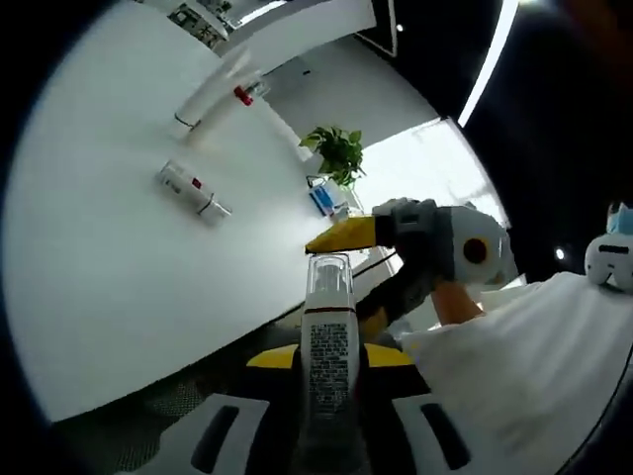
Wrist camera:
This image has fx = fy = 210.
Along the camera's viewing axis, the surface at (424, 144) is 2.25 meters out.
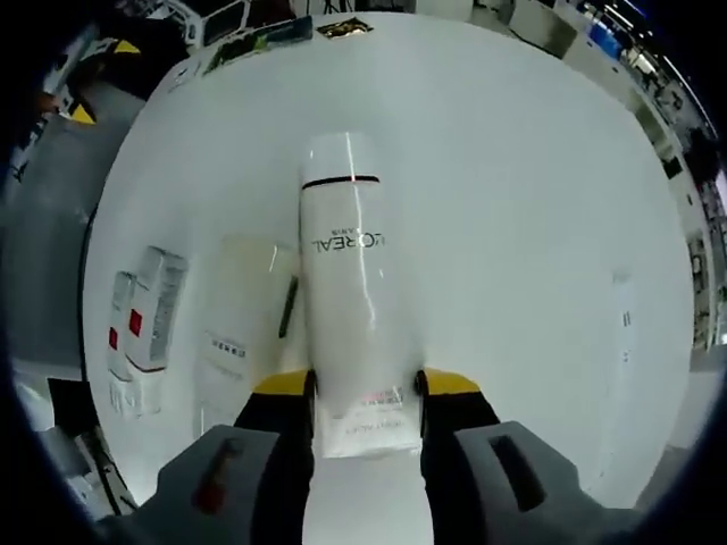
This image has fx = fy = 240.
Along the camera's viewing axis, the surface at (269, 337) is 0.10 meters out.
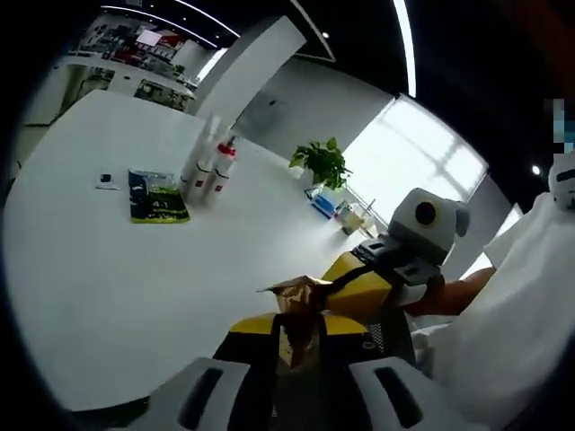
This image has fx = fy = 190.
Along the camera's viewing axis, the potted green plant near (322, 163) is 1.13 meters out.
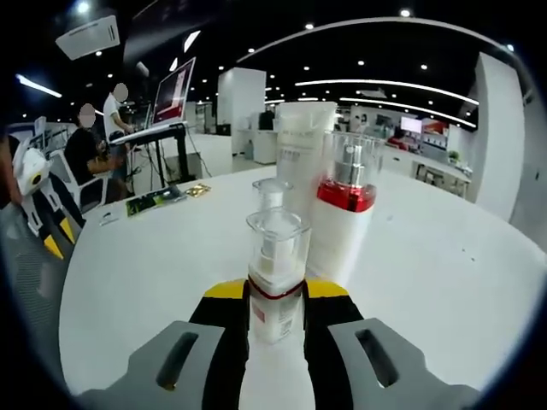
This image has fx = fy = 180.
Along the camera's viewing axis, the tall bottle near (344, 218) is 0.11 meters out.
